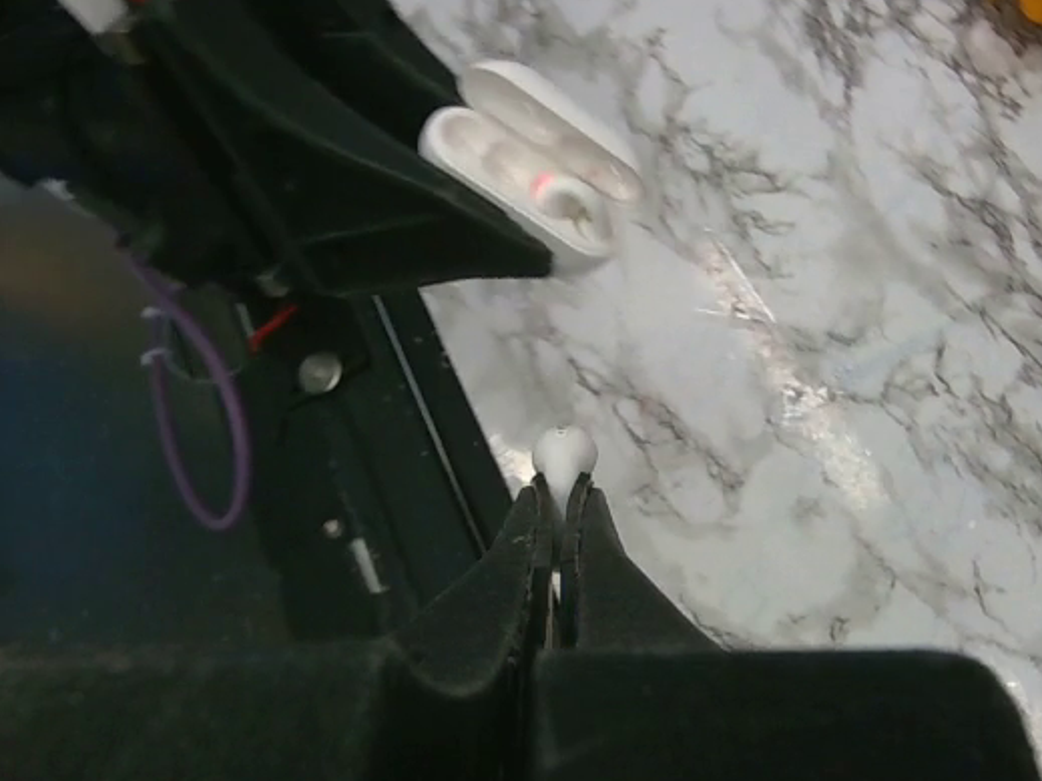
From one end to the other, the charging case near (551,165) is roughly 2.3 in.
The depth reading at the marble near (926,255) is 16.9 in.
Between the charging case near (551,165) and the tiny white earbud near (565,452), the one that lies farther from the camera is the charging case.
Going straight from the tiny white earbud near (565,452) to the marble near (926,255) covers 13.7 in.
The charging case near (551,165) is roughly 1.4 in across.
